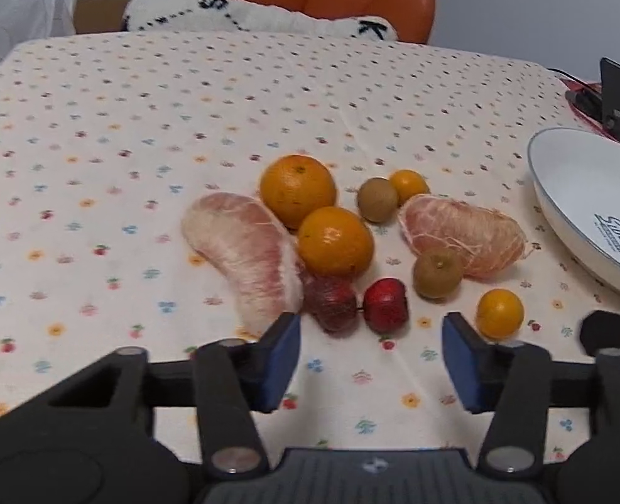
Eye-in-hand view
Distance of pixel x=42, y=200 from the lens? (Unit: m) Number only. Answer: 0.248
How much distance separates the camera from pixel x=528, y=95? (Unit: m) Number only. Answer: 0.500
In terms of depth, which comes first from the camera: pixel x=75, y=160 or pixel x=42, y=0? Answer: pixel x=75, y=160
